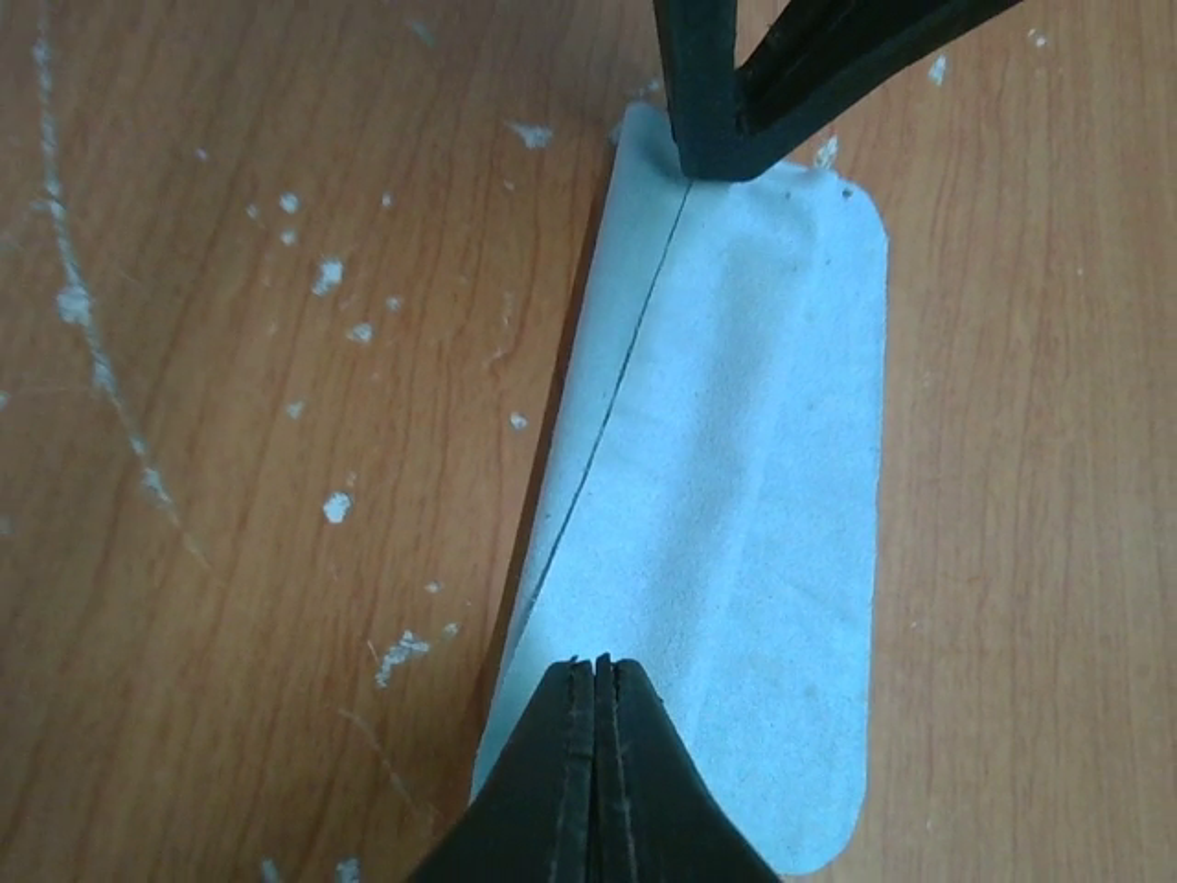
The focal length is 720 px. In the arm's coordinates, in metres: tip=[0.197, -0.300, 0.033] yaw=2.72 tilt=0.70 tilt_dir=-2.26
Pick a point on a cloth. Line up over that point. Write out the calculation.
Cloth: at (701, 550)
Where the gripper would land: (592, 707)
Gap right in the picture ≈ 0.023 m
Gap up in the picture ≈ 0.022 m
Picture right, in the arm's axes = (cos(yaw), sin(yaw)) = (cos(2.72), sin(2.72)) = (-0.912, 0.409)
Picture up, in the arm's axes = (-sin(yaw), cos(yaw)) = (-0.409, -0.912)
Move = gap right · picture right + gap up · picture up = 0.023 · (-0.912, 0.409) + 0.022 · (-0.409, -0.912) = (-0.030, -0.011) m
Goal = tip + move = (0.197, -0.300) + (-0.030, -0.011) = (0.167, -0.311) m
Length of the move = √((-0.030)² + (-0.011)²) = 0.032 m
Lined up before the move (within 0.02 m)? 0.032 ≥ 0.02, so no
